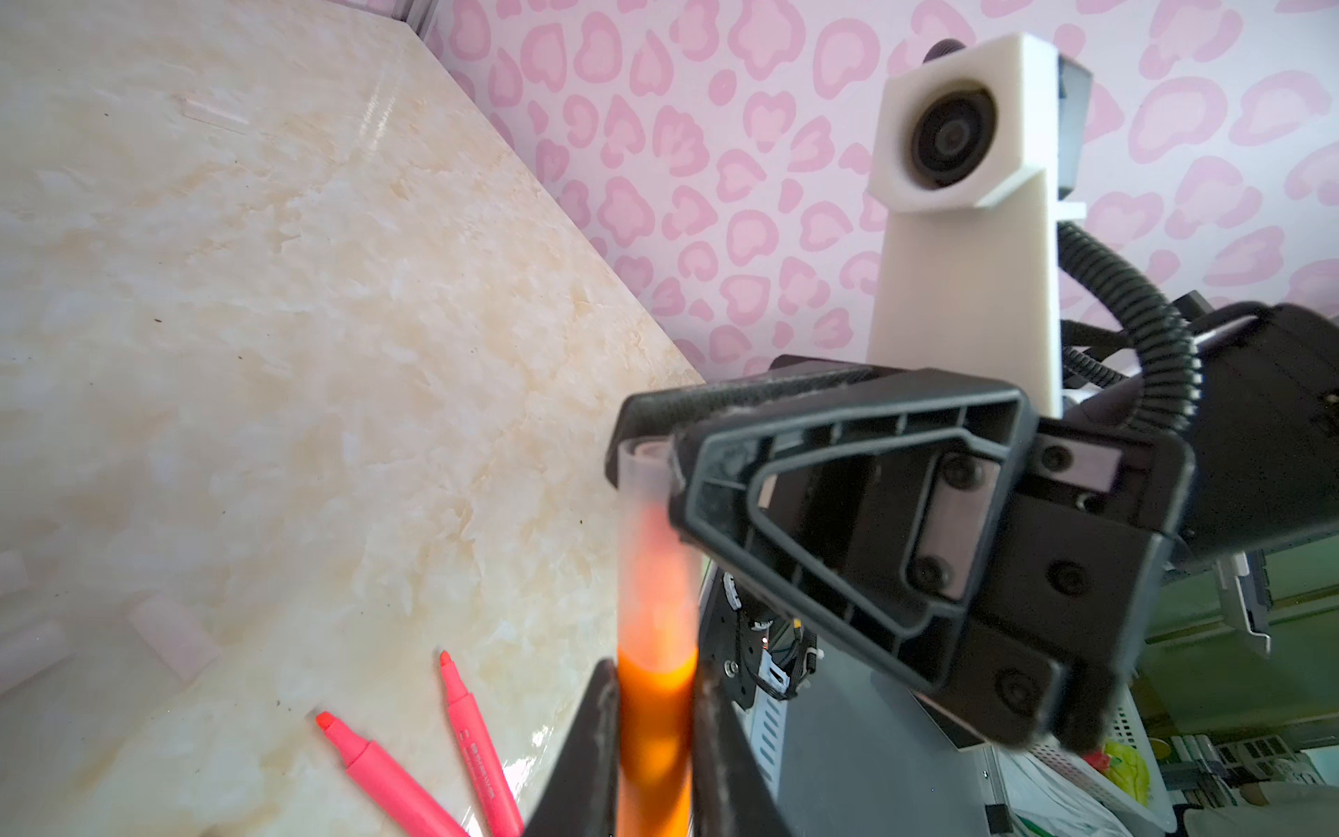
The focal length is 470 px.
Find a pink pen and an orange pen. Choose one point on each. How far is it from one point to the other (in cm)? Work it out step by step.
Pink pen: at (379, 774), depth ≈ 22.2 cm
Orange pen: at (657, 565), depth ≈ 7.8 cm
Gap in the image plane ≈ 18.9 cm
Depth gap = 22.2 - 7.8 = 14.4 cm
Total distance = sqrt(gap in the image plane^2 + depth gap^2) = sqrt(18.9^2 + 14.4^2) = 23.8 cm
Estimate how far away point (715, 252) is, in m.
0.659
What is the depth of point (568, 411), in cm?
45.5
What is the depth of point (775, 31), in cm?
53.5
